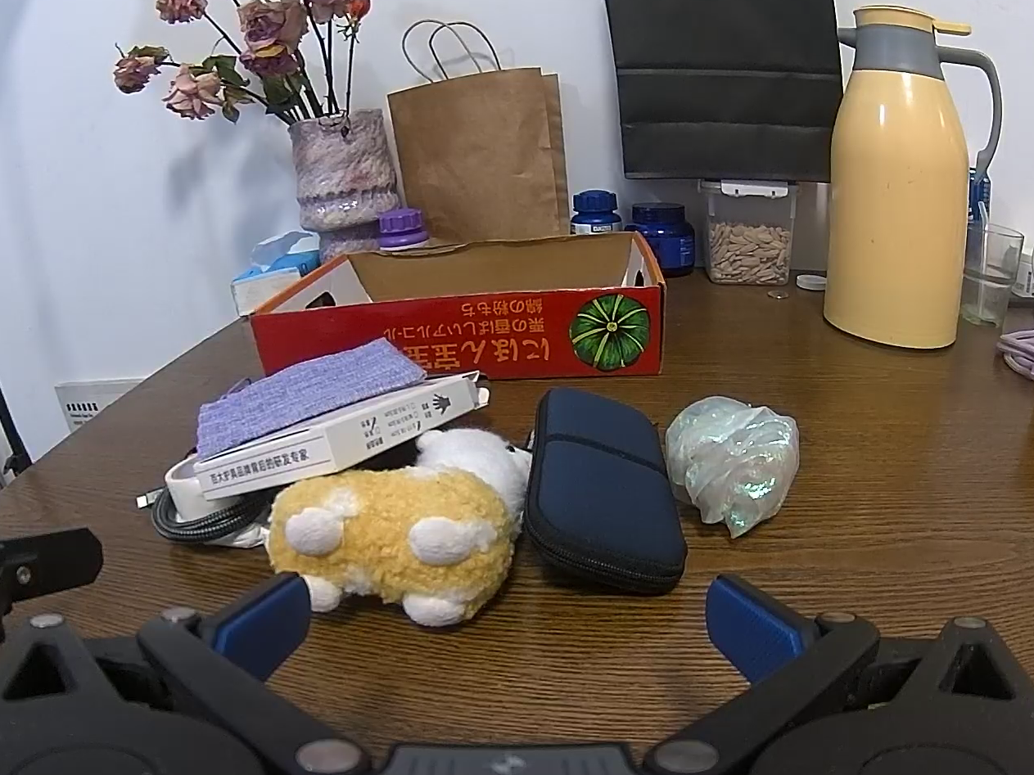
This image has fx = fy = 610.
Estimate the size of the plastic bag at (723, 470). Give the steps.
True size ≈ 5.6 cm
Edges: (703, 519), (750, 406)
Size in the image = sqrt((750 - 703)^2 + (519 - 406)^2) = 122 px
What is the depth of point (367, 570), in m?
0.23
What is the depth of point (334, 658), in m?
0.23
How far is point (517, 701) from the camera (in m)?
0.21
